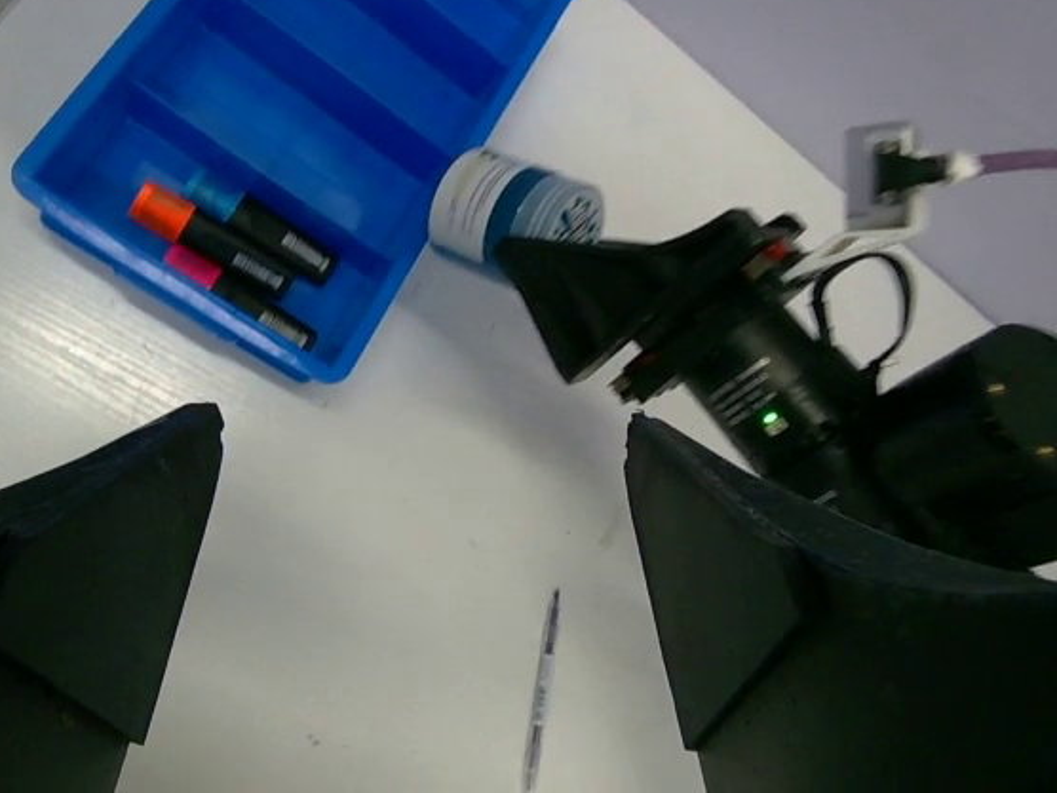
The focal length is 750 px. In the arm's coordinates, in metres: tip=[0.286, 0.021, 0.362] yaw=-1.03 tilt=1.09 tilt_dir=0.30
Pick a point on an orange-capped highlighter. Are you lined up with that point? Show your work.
Orange-capped highlighter: pixel (168, 213)
Where the gripper would land if it went straight down: (211, 451)
Gap right in the image ≈ -0.037 m
Gap up in the image ≈ 0.141 m
Image right, in the arm's axes = (cos(yaw), sin(yaw)) = (cos(-1.03), sin(-1.03)) = (0.515, -0.857)
Image up, in the arm's axes = (-sin(yaw), cos(yaw)) = (0.857, 0.515)
Move = gap right × image right + gap up × image up = -0.037 × (0.515, -0.857) + 0.141 × (0.857, 0.515) = (0.102, 0.104) m
Target = tip + move = (0.286, 0.021) + (0.102, 0.104) = (0.388, 0.125) m
Distance to move = √(0.102² + 0.104²) = 0.146 m
Lined up (within 0.02 m)? 0.146 ≥ 0.02, so no
